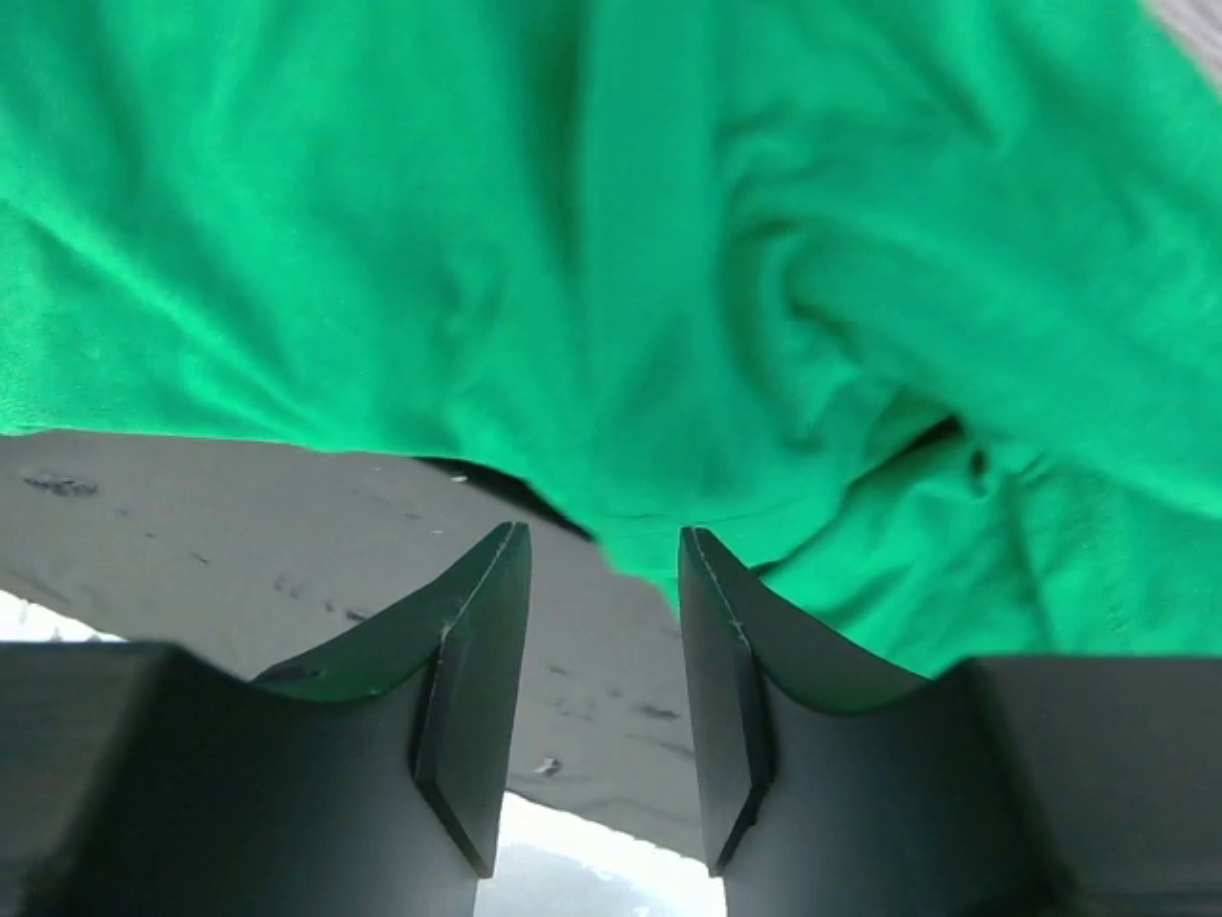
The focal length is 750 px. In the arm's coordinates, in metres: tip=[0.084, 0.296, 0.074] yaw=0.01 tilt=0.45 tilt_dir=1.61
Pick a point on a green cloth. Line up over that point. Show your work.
Green cloth: pixel (676, 262)
Going straight down, the gripper lands at: (604, 471)
Offset right in the picture ≈ 0.015 m
Offset up in the picture ≈ 0.049 m
Picture right, in the arm's axes = (cos(yaw), sin(yaw)) = (cos(0.01), sin(0.01)) = (1.000, 0.010)
Picture up, in the arm's axes = (-sin(yaw), cos(yaw)) = (-0.010, 1.000)
Move = offset right · picture right + offset up · picture up = 0.015 · (1.000, 0.010) + 0.049 · (-0.010, 1.000) = (0.015, 0.049) m
New position = tip + move = (0.084, 0.296) + (0.015, 0.049) = (0.099, 0.345) m
Length of the move = √(0.015² + 0.049²) = 0.051 m
Lined up to begin with (within 0.02 m)? 0.051 ≥ 0.02, so no
